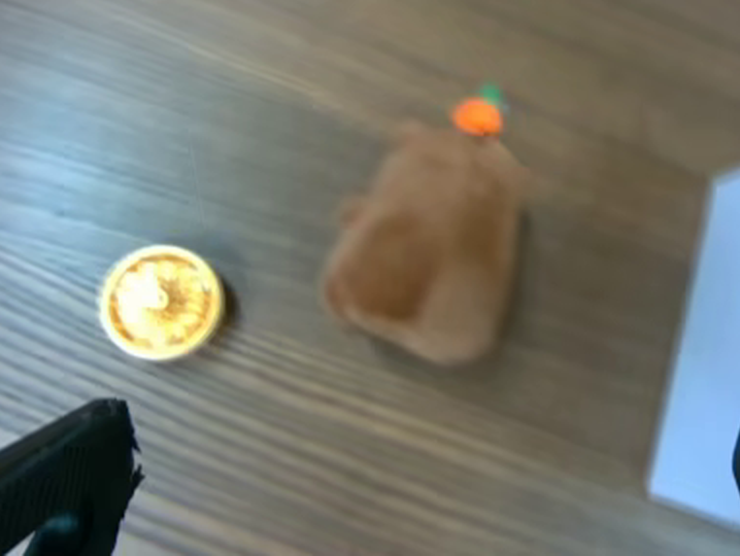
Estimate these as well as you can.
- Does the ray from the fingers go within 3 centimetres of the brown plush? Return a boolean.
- false
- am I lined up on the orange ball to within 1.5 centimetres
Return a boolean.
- false
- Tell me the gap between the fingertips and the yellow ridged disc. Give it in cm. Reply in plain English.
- approx 22.0 centimetres
